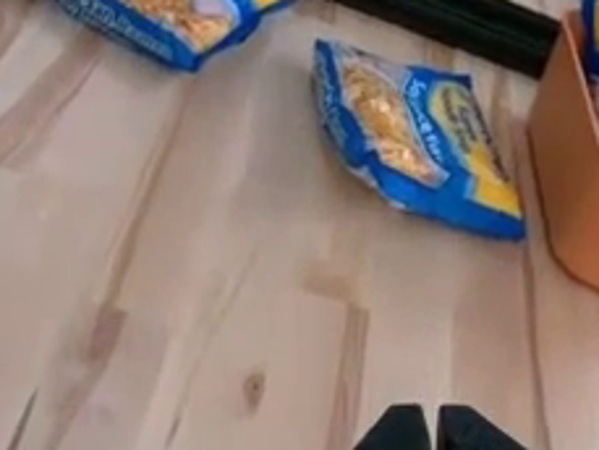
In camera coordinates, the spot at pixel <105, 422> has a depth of 33 centimeters.
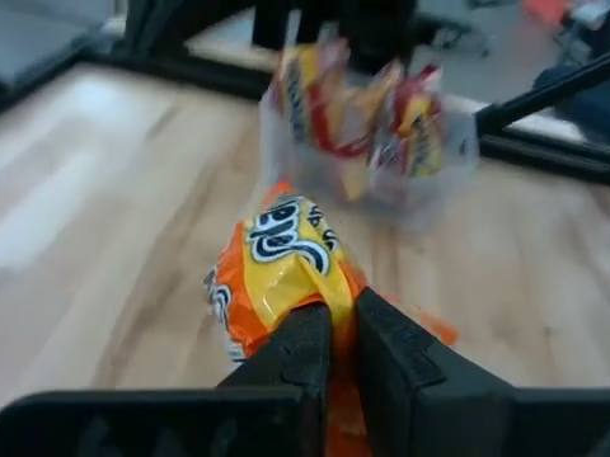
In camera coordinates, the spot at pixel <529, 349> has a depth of 31 centimeters.
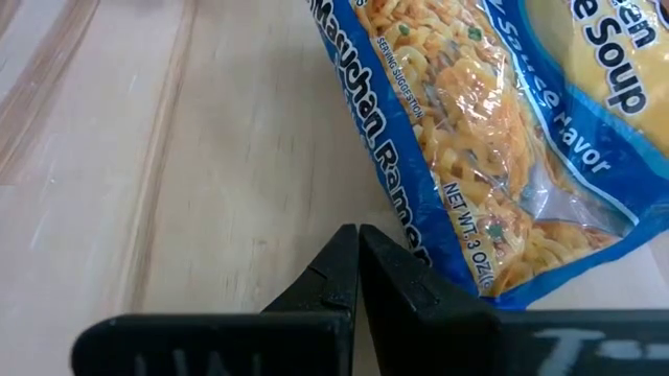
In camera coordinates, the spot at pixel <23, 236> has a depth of 11 centimeters.
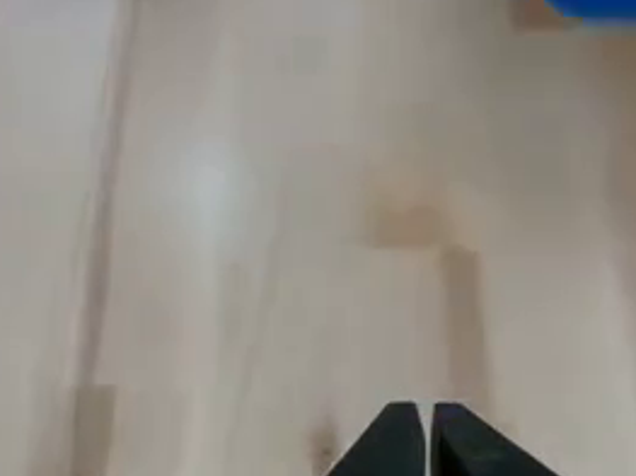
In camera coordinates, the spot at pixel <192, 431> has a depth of 21 centimeters.
